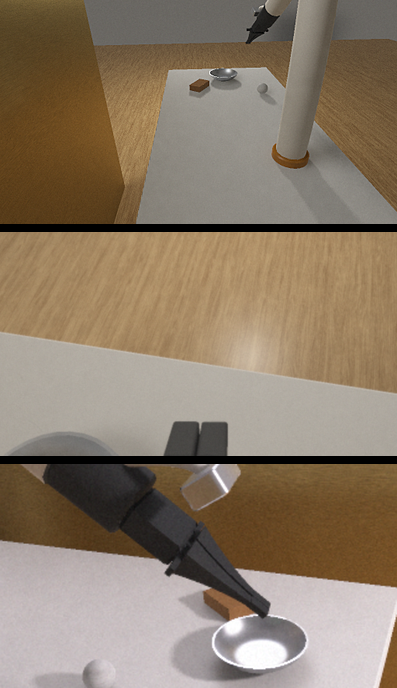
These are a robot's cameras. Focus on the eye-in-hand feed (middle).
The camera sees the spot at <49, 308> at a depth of 1.47 m.
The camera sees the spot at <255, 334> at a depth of 1.26 m.
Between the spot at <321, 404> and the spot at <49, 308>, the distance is 1.43 m.
